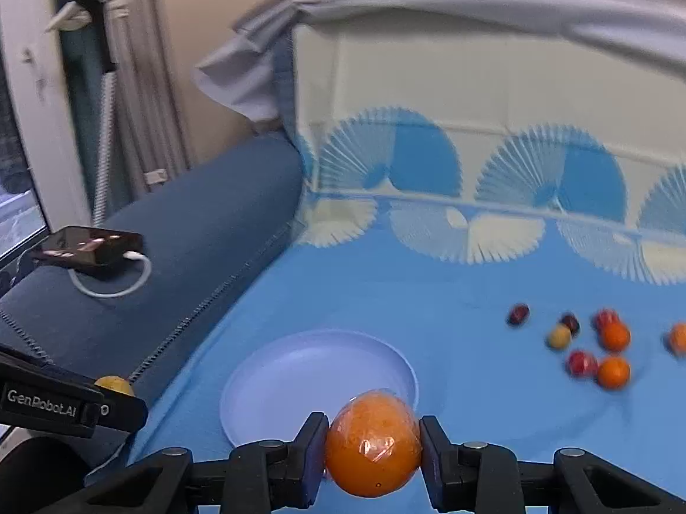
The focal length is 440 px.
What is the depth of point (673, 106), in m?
0.565
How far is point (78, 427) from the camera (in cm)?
13.2
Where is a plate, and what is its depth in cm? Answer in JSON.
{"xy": [307, 372], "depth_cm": 48.7}
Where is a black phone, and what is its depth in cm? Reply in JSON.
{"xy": [79, 247], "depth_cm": 43.1}
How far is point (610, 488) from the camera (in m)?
0.077
